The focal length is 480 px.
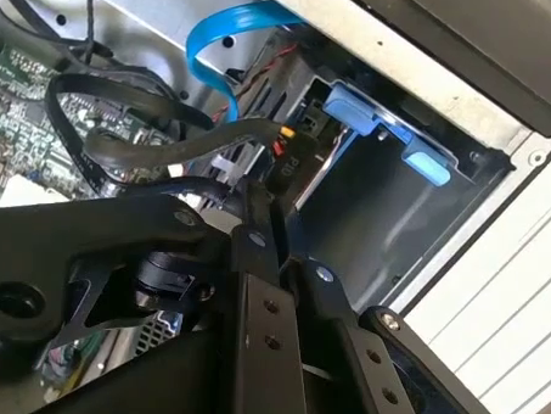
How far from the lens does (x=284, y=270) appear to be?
13.4 centimetres

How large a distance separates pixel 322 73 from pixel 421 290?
84 millimetres

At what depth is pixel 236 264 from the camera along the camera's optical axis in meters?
0.109

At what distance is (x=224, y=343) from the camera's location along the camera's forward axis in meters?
0.086

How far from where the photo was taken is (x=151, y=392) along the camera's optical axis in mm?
72

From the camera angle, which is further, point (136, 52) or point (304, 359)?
point (136, 52)

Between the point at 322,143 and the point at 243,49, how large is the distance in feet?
0.211

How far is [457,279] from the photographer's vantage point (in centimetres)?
37.0

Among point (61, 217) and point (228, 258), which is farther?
point (228, 258)

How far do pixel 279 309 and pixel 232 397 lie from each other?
0.029 m

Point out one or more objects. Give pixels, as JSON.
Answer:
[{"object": "black wire", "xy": [162, 147]}]

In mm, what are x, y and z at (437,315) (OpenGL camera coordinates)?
(126, -86, -382)

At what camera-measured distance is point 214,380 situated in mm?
82

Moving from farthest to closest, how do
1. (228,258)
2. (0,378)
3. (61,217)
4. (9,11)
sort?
(9,11), (228,258), (61,217), (0,378)

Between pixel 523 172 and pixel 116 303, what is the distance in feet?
0.420

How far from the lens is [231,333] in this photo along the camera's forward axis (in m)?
0.086

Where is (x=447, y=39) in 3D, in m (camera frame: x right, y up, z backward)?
(0.047, 0.046, -0.137)

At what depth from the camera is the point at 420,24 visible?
0.136 meters
